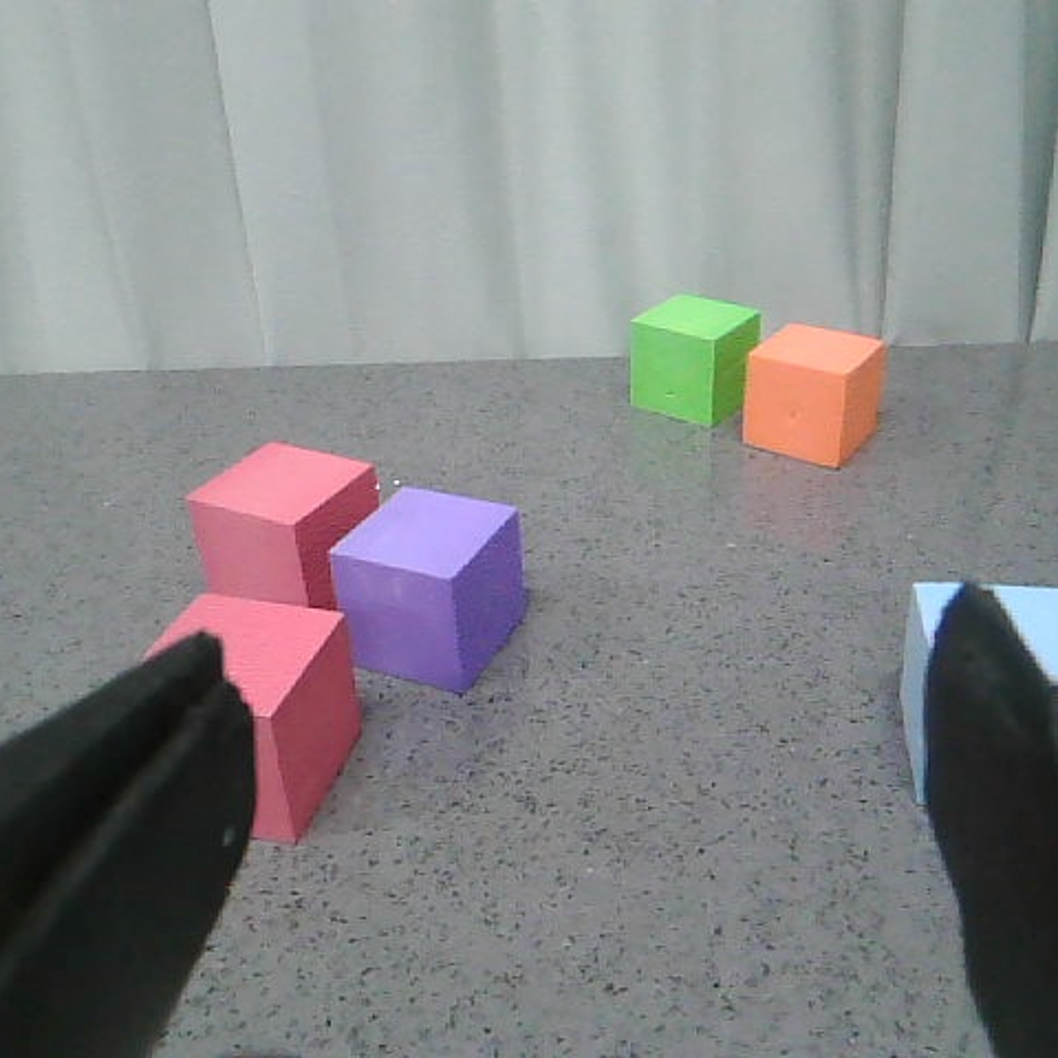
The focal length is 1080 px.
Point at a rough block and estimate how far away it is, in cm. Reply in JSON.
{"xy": [287, 662], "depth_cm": 38.9}
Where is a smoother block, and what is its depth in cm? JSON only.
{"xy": [816, 380], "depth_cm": 61.2}
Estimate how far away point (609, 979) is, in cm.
34.4
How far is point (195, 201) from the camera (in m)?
0.726
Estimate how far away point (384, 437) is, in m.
0.681
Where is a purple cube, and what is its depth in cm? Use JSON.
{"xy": [428, 571], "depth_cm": 43.8}
